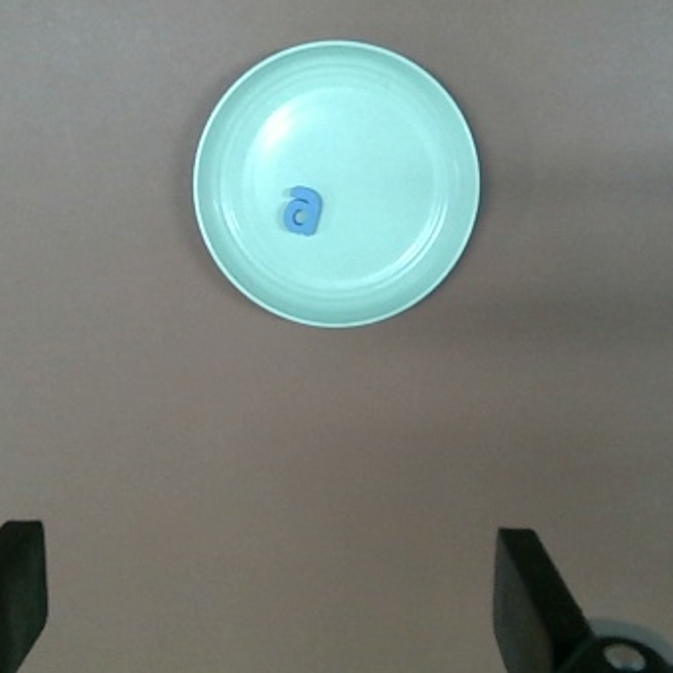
- How should the jaws travel relative to themselves to get to the round blue plate near [338, 174]? Give it in cm. Format: JSON Positive means right and down and forward.
- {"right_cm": 2.3, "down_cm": -10.1, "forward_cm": 40.0}
